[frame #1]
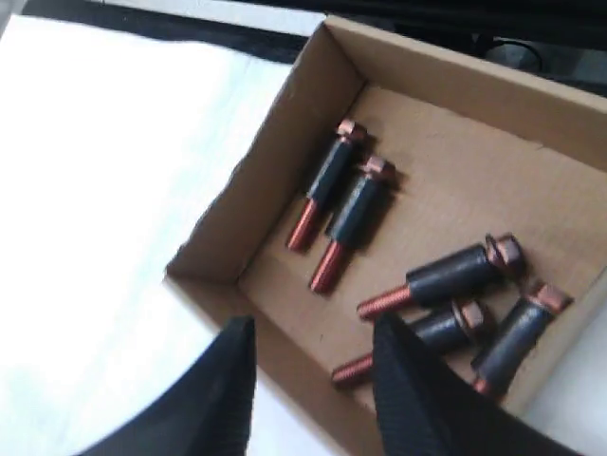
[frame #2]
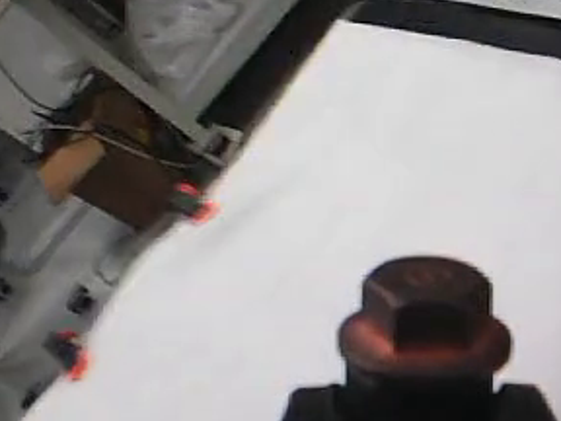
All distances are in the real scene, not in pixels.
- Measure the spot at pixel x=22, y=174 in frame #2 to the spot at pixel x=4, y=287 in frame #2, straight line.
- approximately 21.9 inches
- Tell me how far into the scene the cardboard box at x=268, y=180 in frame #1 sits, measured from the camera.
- approximately 9.6 inches
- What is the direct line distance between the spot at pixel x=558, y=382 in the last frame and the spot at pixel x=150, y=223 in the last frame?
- approximately 90.5 inches
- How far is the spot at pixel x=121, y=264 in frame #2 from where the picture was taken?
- approximately 105.3 inches
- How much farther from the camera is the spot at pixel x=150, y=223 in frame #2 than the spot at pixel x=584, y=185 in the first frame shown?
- 95.5 inches
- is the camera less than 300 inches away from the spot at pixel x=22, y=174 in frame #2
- yes
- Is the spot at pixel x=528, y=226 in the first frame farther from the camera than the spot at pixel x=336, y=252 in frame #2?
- no
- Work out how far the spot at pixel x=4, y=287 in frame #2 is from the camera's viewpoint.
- approximately 122.3 inches
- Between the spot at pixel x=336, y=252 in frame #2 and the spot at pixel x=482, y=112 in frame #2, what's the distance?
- approximately 4.4 inches
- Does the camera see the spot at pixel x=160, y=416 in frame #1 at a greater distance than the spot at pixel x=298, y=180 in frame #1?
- no
